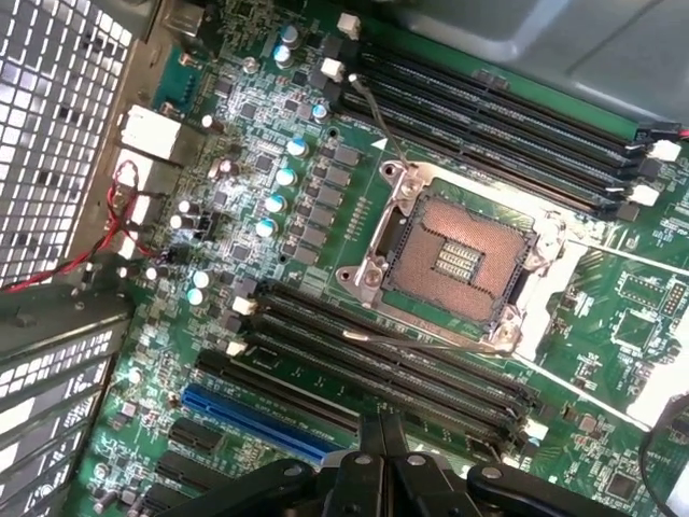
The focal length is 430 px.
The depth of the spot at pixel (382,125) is 20.2 centimetres.
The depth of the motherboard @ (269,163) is 21.0 centimetres.
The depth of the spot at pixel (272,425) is 21.5 centimetres.
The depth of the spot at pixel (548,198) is 20.1 centimetres.
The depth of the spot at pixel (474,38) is 19.0 centimetres.
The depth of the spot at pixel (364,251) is 21.1 centimetres.
